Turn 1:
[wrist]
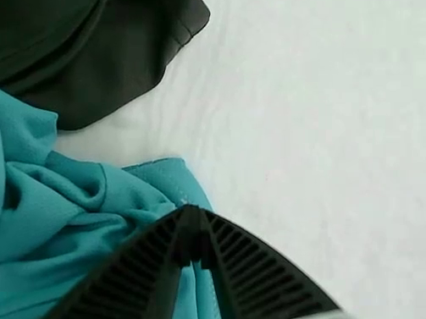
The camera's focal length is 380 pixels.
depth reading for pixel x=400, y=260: 16 cm
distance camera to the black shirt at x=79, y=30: 15 cm
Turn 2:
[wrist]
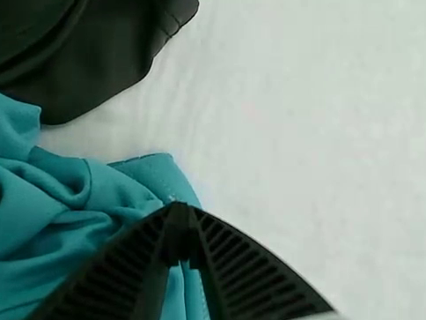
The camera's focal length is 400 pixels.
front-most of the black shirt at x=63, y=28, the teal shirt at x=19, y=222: the teal shirt
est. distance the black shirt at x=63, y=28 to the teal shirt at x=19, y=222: 7 cm
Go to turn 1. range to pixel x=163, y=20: 16 cm
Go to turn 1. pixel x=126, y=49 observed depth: 16 cm
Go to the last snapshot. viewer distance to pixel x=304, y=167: 17 cm
